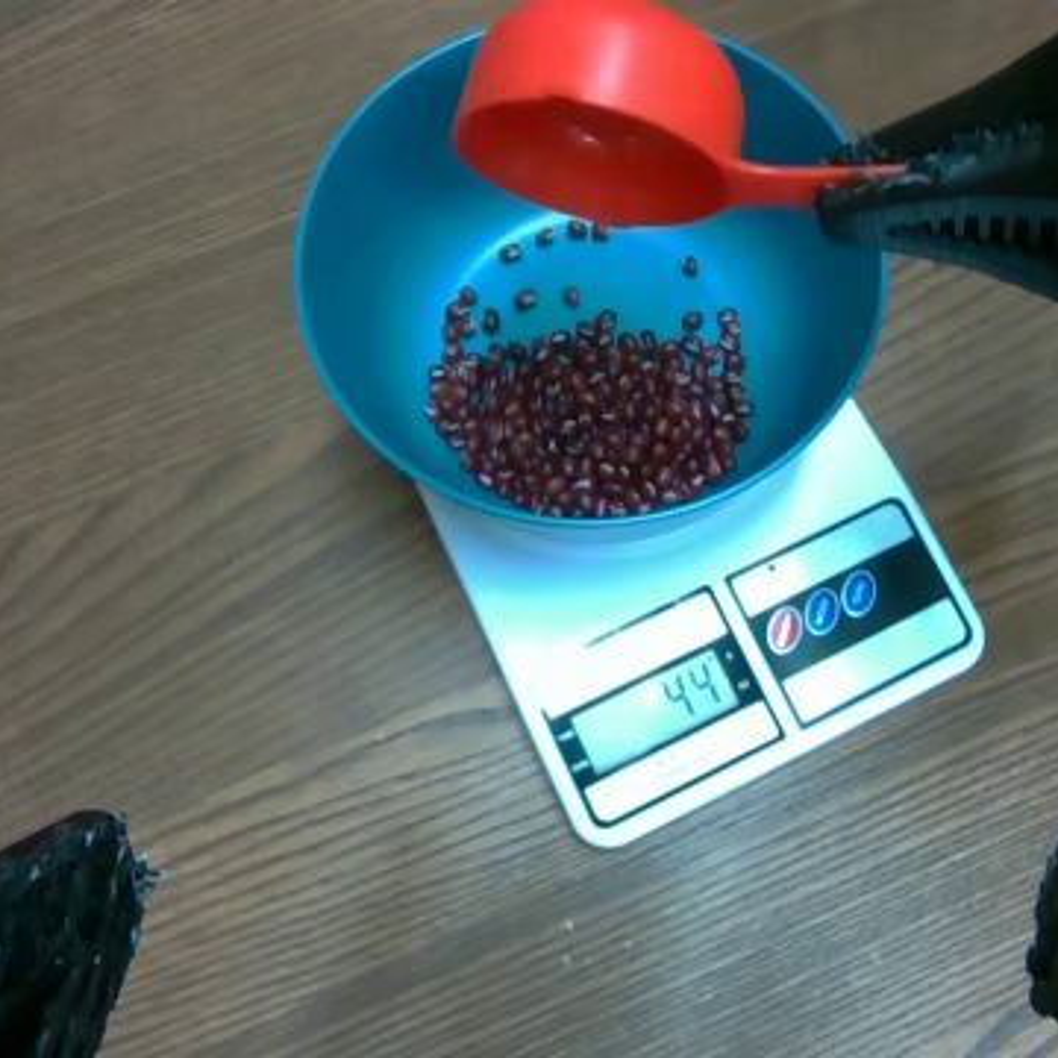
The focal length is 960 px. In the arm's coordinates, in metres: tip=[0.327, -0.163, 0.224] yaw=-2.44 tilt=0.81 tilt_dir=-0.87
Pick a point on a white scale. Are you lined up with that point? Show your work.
White scale: pixel (712, 636)
Where the gripper would land if lowered vertically: (596, 880)
Gap right in the image ≈ 0.038 m
Gap up in the image ≈ 0.077 m
Image right, in the arm's axes = (cos(yaw), sin(yaw)) = (cos(-2.44), sin(-2.44)) = (-0.764, -0.645)
Image up, in the arm's axes = (-sin(yaw), cos(yaw)) = (0.645, -0.764)
Move = gap right × image right + gap up × image up = 0.038 × (-0.764, -0.645) + 0.077 × (0.645, -0.764) = (0.021, -0.083) m
New position = tip + move = (0.327, -0.163) + (0.021, -0.083) = (0.348, -0.246) m
Distance to move = √(0.021² + (-0.083)²) = 0.086 m
Lined up (within 0.02 m)? 0.086 ≥ 0.02, so no
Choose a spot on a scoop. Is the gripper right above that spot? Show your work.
Scoop: pixel (603, 98)
Where the gripper would land if lowered vertically: (596, 880)
Gap right in the image ≈ -0.001 m
Gap up in the image ≈ 0.142 m
Image right, in the arm's axes = (cos(yaw), sin(yaw)) = (cos(-2.44), sin(-2.44)) = (-0.764, -0.645)
Image up, in the arm's axes = (-sin(yaw), cos(yaw)) = (0.645, -0.764)
Move = gap right × image right + gap up × image up = -0.001 × (-0.764, -0.645) + 0.142 × (0.645, -0.764) = (0.092, -0.108) m
New position = tip + move = (0.327, -0.163) + (0.092, -0.108) = (0.419, -0.271) m
Distance to move = √(0.092² + (-0.108)²) = 0.142 m
Lined up (within 0.02 m)? 0.142 ≥ 0.02, so no
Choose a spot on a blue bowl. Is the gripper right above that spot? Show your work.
Blue bowl: pixel (407, 221)
Where the gripper would land if lowered vertically: (596, 880)
Gap right in the image ≈ -0.065 m
Gap up in the image ≈ 0.203 m
Image right, in the arm's axes = (cos(yaw), sin(yaw)) = (cos(-2.44), sin(-2.44)) = (-0.764, -0.645)
Image up, in the arm's axes = (-sin(yaw), cos(yaw)) = (0.645, -0.764)
Move = gap right × image right + gap up × image up = -0.065 × (-0.764, -0.645) + 0.203 × (0.645, -0.764) = (0.181, -0.113) m
New position = tip + move = (0.327, -0.163) + (0.181, -0.113) = (0.508, -0.276) m
Distance to move = √(0.181² + (-0.113)²) = 0.213 m
Lined up (within 0.02 m)? 0.213 ≥ 0.02, so no
